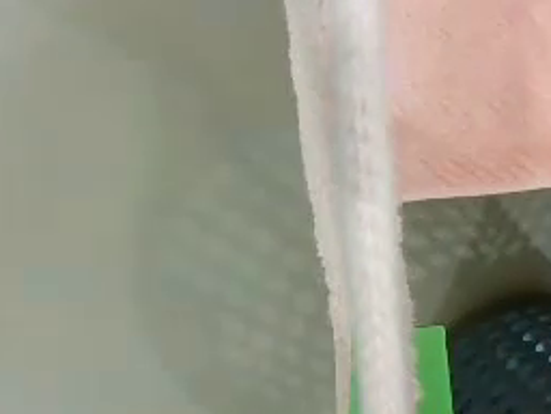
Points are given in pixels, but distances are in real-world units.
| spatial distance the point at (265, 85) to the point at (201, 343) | 188 millimeters |
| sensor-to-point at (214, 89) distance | 506 millimeters |
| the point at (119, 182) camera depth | 515 millimeters |
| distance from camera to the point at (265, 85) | 509 millimeters |
